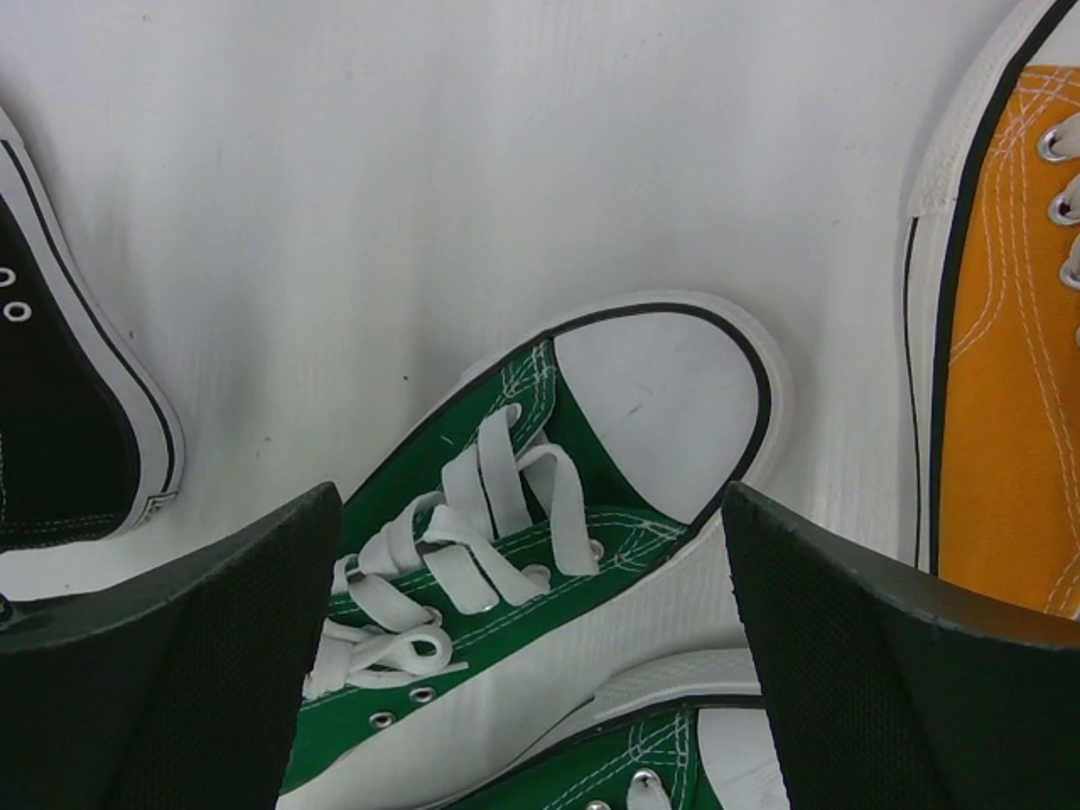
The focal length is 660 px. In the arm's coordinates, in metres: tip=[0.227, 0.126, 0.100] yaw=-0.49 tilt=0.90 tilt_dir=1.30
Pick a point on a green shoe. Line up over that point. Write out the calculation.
Green shoe: at (557, 488)
Where the gripper would land: (564, 481)
Offset right in the image: about -0.002 m
Offset up in the image: about -0.002 m
Image right, in the arm's axes = (cos(yaw), sin(yaw)) = (cos(-0.49), sin(-0.49)) = (0.882, -0.471)
Image up, in the arm's axes = (-sin(yaw), cos(yaw)) = (0.471, 0.882)
Move = offset right * image right + offset up * image up = -0.002 * (0.882, -0.471) + (-0.002) * (0.471, 0.882) = (-0.003, -0.001) m
New position = tip + move = (0.227, 0.126) + (-0.003, -0.001) = (0.224, 0.125) m
Length of the move = sqrt((-0.003)^2 + (-0.001)^2) = 0.003 m
Lined up to begin with (within 0.02 m)? 0.003 < 0.02, so yes
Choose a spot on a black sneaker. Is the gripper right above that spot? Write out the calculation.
Black sneaker: at (91, 446)
Where the gripper would land: (564, 481)
Offset right in the image: about -0.189 m
Offset up in the image: about 0.007 m
Image right, in the arm's axes = (cos(yaw), sin(yaw)) = (cos(-0.49), sin(-0.49)) = (0.882, -0.471)
Image up, in the arm's axes = (-sin(yaw), cos(yaw)) = (0.471, 0.882)
Move = offset right * image right + offset up * image up = -0.189 * (0.882, -0.471) + 0.007 * (0.471, 0.882) = (-0.163, 0.095) m
New position = tip + move = (0.227, 0.126) + (-0.163, 0.095) = (0.064, 0.221) m
Length of the move = sqrt((-0.163)^2 + 0.095^2) = 0.189 m
Lined up (within 0.02 m)? 0.189 >= 0.02, so no
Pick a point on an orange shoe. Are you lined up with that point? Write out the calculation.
Orange shoe: at (991, 286)
Where the gripper would land: (564, 481)
Offset right in the image: about 0.114 m
Offset up in the image: about 0.053 m
Image right, in the arm's axes = (cos(yaw), sin(yaw)) = (cos(-0.49), sin(-0.49)) = (0.882, -0.471)
Image up, in the arm's axes = (-sin(yaw), cos(yaw)) = (0.471, 0.882)
Move = offset right * image right + offset up * image up = 0.114 * (0.882, -0.471) + 0.053 * (0.471, 0.882) = (0.126, -0.007) m
New position = tip + move = (0.227, 0.126) + (0.126, -0.007) = (0.353, 0.119) m
Length of the move = sqrt(0.126^2 + (-0.007)^2) = 0.126 m
Lined up (within 0.02 m)? 0.126 >= 0.02, so no
